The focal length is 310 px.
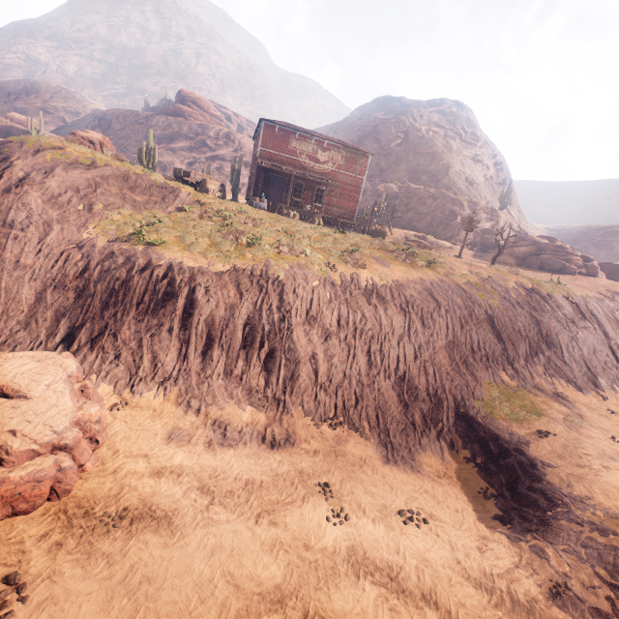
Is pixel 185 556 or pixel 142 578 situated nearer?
pixel 142 578

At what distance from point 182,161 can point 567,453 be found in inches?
2279

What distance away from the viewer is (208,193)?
71.3 ft

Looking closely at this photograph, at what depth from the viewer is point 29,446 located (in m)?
6.68

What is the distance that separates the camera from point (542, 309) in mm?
17422

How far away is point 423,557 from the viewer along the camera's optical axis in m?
7.60

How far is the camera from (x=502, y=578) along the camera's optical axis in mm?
7199

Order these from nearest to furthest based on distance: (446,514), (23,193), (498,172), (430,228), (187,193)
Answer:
(446,514) < (23,193) < (187,193) < (430,228) < (498,172)

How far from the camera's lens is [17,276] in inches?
493

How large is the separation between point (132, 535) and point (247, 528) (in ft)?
8.09

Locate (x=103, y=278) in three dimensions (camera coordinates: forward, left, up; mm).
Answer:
(12703, 8436, 1290)

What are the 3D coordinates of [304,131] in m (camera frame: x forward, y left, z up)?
(26.55, 0.46, 15.31)

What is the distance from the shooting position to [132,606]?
5590mm

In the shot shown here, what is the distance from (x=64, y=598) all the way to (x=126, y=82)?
103 meters

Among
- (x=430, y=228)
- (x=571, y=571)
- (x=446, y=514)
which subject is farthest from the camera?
(x=430, y=228)

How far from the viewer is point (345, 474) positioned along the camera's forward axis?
9.77 metres

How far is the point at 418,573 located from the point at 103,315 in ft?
43.1

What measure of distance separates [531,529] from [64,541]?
11282mm

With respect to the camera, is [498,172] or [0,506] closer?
[0,506]

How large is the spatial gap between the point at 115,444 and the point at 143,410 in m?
1.64

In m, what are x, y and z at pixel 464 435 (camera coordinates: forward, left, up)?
(12.20, -6.12, -4.97)

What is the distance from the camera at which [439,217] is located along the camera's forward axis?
40.5 m

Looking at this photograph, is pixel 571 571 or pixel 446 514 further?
pixel 446 514
